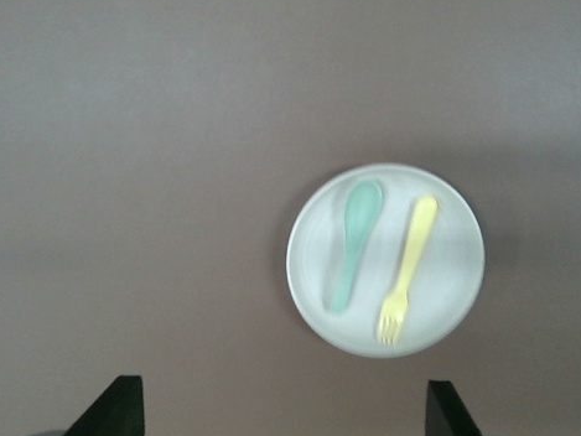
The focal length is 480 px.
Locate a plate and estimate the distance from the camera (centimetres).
(450, 259), 49.3 centimeters
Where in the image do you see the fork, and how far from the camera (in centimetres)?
(405, 269), 49.3 centimeters
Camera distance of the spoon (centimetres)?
48.8 centimeters.
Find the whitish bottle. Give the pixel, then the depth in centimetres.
This photo doesn't show any whitish bottle.
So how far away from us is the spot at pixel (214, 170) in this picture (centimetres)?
48.7 centimeters.
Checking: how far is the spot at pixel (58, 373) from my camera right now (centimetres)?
53.3 centimeters.
